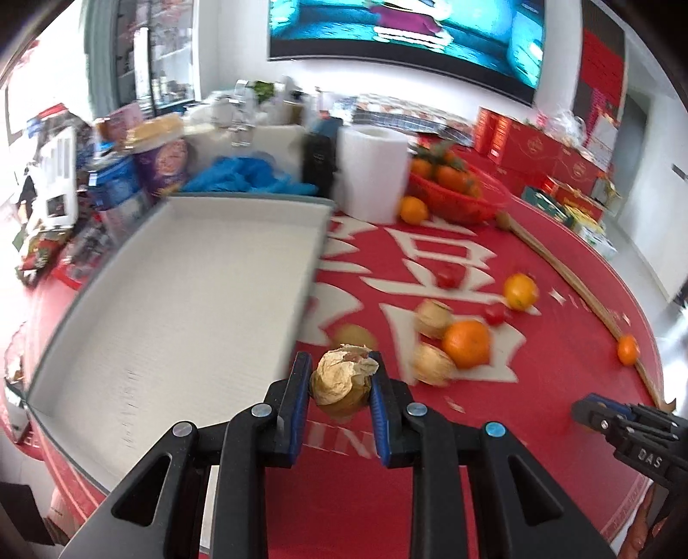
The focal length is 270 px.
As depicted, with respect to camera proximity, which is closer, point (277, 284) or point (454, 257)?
point (277, 284)

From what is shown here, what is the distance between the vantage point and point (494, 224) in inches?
12.71

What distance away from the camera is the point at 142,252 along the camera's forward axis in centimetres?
22.8

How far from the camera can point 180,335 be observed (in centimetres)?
17.2

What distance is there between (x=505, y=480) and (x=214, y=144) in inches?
14.52

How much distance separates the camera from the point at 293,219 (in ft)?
0.853

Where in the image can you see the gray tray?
[308,275]

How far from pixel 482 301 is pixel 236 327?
211 mm

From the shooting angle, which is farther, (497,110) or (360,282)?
(497,110)

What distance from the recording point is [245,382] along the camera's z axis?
6.07 inches

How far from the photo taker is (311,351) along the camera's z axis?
17.7cm

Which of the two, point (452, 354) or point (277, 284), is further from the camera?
point (277, 284)

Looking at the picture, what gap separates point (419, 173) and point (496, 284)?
165 mm

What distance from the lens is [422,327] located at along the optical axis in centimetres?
18.3

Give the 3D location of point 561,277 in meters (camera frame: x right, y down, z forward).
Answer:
(0.297, -0.021, 0.257)

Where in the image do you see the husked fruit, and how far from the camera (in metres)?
[342,384], 0.097 metres

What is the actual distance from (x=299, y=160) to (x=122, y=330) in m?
0.256

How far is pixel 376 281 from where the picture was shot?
0.227 metres

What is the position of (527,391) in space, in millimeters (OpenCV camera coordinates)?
(148, 76, 156)
